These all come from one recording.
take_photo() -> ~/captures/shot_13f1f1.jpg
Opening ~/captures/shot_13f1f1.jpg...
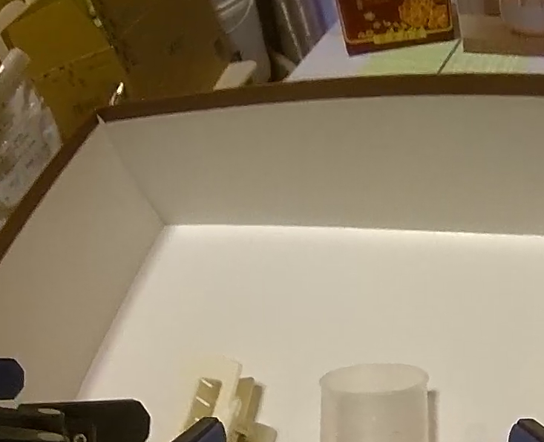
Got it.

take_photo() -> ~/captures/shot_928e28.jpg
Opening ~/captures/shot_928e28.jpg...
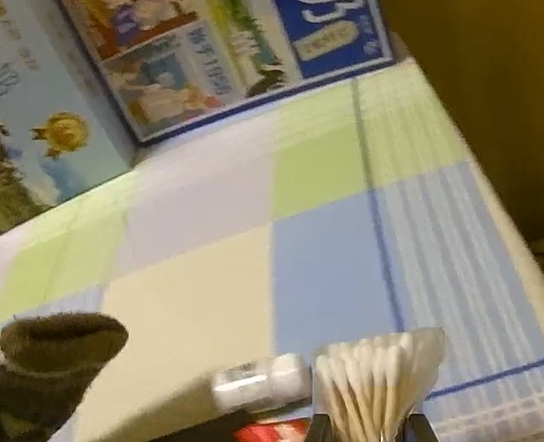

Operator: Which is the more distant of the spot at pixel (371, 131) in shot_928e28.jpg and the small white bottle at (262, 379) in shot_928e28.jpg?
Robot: the spot at pixel (371, 131) in shot_928e28.jpg
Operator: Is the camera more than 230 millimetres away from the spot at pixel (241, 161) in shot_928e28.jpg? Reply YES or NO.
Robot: YES
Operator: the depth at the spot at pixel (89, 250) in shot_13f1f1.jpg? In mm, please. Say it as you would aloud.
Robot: three hundred sixty-one millimetres
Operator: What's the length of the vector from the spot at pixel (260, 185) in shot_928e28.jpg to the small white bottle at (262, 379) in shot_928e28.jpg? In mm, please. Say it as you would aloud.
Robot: two hundred four millimetres
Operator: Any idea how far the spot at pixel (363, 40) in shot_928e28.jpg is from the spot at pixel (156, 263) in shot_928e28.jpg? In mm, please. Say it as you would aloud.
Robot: two hundred seventy-seven millimetres
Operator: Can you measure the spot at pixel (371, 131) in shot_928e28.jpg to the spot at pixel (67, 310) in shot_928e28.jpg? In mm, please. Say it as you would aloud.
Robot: two hundred eighty-nine millimetres
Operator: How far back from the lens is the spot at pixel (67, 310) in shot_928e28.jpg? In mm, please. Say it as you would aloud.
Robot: four hundred thirty-five millimetres
